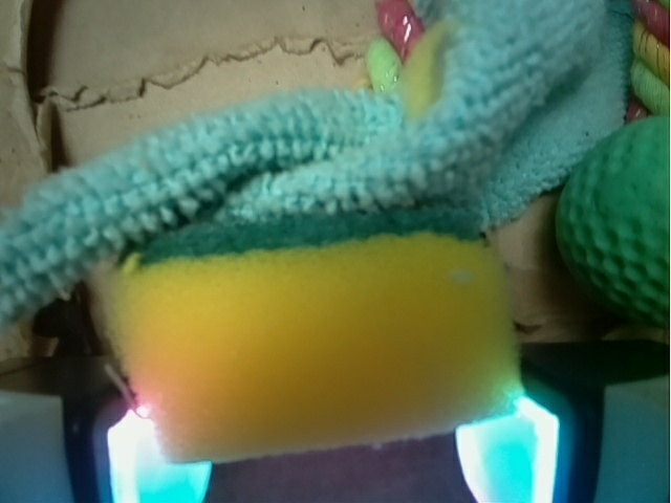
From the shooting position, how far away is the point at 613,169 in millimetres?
54

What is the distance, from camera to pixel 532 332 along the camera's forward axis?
73 mm

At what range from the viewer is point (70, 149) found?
86 millimetres

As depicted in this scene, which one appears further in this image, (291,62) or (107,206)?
(291,62)

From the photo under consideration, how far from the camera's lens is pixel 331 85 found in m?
0.09

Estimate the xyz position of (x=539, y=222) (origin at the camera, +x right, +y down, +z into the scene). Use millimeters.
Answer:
(48, -7, 73)

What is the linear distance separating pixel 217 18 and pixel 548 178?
0.09 meters

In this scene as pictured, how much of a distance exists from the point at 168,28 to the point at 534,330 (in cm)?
11.6

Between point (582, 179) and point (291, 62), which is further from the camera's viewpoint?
point (291, 62)

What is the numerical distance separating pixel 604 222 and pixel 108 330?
10.1 cm

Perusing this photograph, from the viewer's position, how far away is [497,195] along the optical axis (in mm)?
70

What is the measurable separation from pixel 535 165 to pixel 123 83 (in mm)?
101

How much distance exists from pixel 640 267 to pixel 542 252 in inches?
0.91

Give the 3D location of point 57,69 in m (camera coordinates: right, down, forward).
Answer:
(-0.071, -0.051, 0.086)

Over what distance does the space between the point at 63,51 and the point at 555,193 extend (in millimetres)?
129

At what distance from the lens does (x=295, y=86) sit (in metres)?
0.09

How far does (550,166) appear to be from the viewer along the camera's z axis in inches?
2.75

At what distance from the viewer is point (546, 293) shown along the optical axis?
0.07 meters

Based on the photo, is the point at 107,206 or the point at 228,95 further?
the point at 228,95

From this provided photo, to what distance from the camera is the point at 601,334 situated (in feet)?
0.24

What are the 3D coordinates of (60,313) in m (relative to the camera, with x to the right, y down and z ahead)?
(-0.059, 0.013, 0.075)
